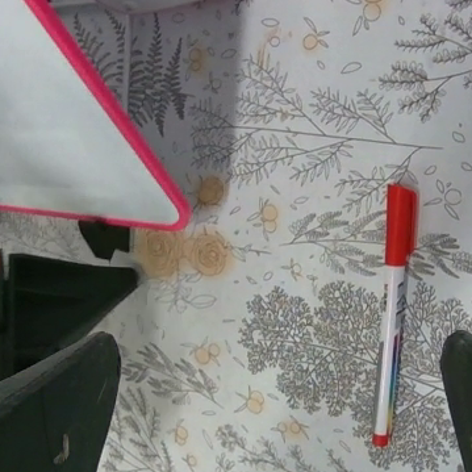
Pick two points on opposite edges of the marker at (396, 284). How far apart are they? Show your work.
Actual size ≈ 13.9 cm
Endpoints: (387, 444), (402, 185)
Size in pixels = √((402 - 387)² + (444 - 185)²) = 259 px
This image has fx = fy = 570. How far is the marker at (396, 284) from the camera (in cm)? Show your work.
Distance = focal length · actual size / size in pixels = 570 · 13.9 / 259 = 30.6 cm
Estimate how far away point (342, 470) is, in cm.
33.3
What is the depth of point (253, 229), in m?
0.343
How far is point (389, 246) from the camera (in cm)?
29.3
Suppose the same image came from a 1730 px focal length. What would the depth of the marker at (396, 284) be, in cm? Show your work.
Distance = focal length · actual size / size in pixels = 1730 · 13.9 / 259 = 92.8 cm
